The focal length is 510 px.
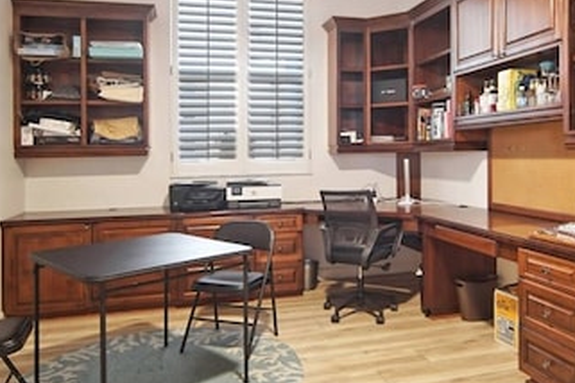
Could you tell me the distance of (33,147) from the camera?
4.43 metres

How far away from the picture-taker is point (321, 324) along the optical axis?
13.1 feet

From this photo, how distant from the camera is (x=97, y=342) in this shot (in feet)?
12.5

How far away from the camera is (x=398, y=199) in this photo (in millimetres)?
5264

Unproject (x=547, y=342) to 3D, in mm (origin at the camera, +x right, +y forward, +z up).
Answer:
(1372, 2688, -786)

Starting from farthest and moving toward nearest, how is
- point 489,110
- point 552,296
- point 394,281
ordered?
point 394,281, point 489,110, point 552,296

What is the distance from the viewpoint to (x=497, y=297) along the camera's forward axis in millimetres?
3518

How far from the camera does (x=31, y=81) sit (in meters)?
4.45

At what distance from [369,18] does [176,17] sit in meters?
1.89

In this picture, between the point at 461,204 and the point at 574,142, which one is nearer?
the point at 574,142

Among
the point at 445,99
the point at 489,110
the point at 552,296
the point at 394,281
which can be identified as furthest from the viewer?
the point at 394,281

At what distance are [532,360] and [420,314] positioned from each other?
133 cm

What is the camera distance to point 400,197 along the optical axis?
5319 millimetres

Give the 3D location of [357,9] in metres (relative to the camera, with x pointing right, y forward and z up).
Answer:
(0.76, 5.27, 1.96)

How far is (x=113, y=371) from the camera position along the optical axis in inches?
129

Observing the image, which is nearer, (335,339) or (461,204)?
(335,339)

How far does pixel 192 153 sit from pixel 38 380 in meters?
2.43

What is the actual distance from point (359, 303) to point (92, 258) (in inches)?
91.7

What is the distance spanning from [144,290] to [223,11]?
2.71 m

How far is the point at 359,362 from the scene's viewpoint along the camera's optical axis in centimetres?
329

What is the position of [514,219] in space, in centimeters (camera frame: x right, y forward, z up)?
(163, 359, -19)

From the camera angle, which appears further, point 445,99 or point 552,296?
point 445,99

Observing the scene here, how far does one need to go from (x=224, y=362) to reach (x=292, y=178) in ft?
7.55
